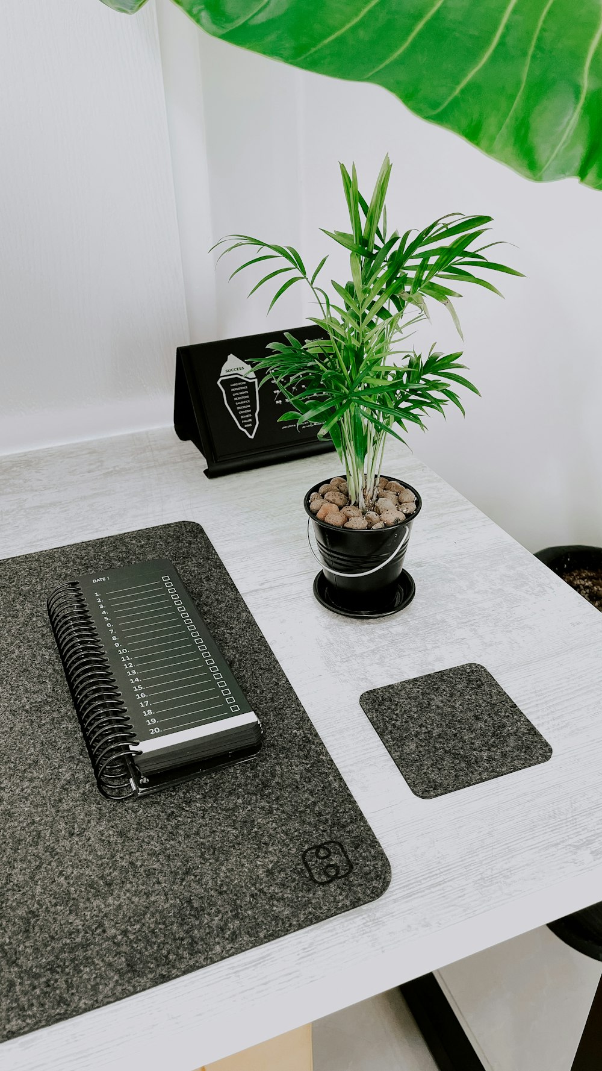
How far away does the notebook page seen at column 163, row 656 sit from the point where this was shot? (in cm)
66.4 cm
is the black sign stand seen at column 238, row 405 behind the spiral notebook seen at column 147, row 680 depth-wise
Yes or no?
Yes
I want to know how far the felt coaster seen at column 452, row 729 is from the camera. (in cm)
64.0 cm
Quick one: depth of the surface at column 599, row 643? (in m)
0.702 m
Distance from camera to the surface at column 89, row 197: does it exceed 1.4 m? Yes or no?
No
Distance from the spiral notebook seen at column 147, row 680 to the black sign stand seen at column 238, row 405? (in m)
0.338 m
